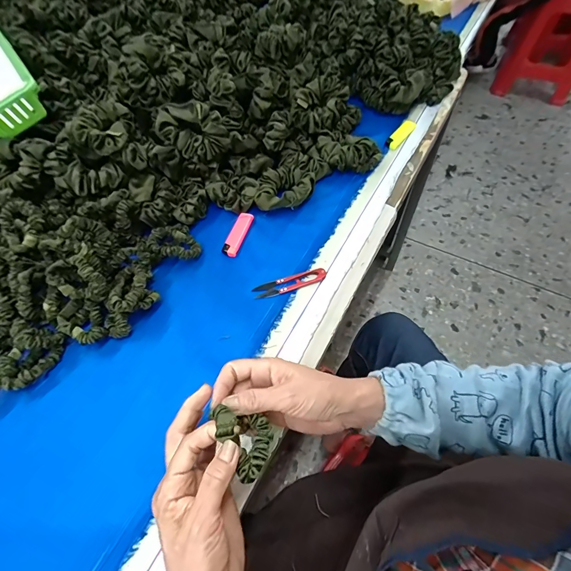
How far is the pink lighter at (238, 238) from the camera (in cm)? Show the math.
Opposite edges: (247, 213), (227, 255)
True size ≈ 7.1 cm
Size in the image = sqrt((247 - 227)^2 + (255 - 213)^2) = 47 px
Focal length ≈ 340 px
Distance from the camera = focal length * true size / size in the image = 340 * 7.1 / 47 = 51.4 cm
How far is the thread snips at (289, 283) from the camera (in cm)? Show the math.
Opposite edges: (252, 291), (325, 270)
True size ≈ 10.2 cm
Size in the image = sqrt((325 - 252)^2 + (291 - 270)^2) = 76 px
Distance from the camera = focal length * true size / size in the image = 340 * 10.2 / 76 = 45.6 cm
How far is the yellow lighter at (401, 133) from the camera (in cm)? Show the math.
Opposite edges: (413, 121), (388, 148)
True size ≈ 6.6 cm
Size in the image = sqrt((413 - 388)^2 + (148 - 121)^2) = 37 px
Distance from the camera = focal length * true size / size in the image = 340 * 6.6 / 37 = 60.6 cm
